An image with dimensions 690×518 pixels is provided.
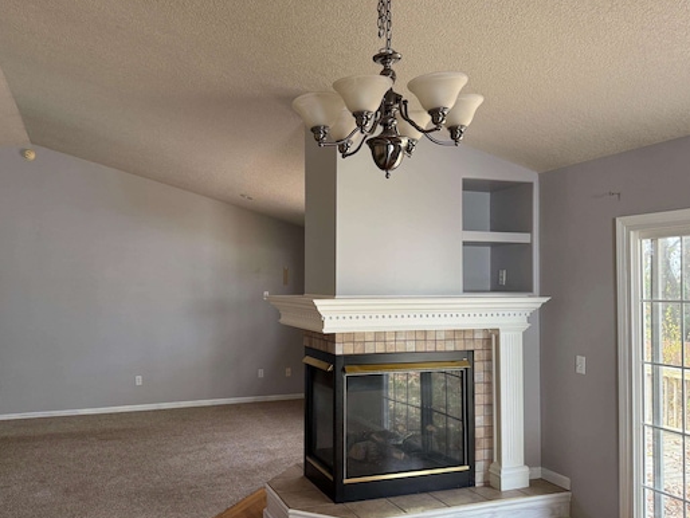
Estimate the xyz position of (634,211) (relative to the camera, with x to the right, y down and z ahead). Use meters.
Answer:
(1.59, -0.26, 3.31)

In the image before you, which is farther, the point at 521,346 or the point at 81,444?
the point at 81,444

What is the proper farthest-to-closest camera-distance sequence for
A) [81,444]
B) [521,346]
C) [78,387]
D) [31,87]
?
[78,387] > [81,444] > [31,87] > [521,346]

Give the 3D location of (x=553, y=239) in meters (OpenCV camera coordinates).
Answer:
(1.36, -0.13, 3.89)

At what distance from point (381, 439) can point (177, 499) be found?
1.61 metres

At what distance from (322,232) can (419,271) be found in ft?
2.16

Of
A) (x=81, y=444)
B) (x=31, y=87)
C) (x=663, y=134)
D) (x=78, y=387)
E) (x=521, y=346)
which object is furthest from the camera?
(x=78, y=387)

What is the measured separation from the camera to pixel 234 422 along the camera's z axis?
6.41m

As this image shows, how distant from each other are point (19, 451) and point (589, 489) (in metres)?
4.71

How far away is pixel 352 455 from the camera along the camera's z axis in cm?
345

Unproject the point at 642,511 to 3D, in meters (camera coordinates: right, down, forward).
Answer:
(1.62, 1.38, 3.26)

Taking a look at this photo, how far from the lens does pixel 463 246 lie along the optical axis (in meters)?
4.27

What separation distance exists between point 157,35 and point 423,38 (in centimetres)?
139

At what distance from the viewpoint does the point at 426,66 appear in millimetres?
2798

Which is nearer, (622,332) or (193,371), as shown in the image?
(622,332)

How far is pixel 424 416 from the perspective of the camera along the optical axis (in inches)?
145

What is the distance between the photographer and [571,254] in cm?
376

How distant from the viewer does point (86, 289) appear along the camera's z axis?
6.82 metres

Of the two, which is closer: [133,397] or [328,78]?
[328,78]

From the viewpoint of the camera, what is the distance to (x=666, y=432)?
318 centimetres

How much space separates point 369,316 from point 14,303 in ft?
16.5

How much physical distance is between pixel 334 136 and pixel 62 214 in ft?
18.9

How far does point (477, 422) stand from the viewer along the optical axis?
3.78 meters
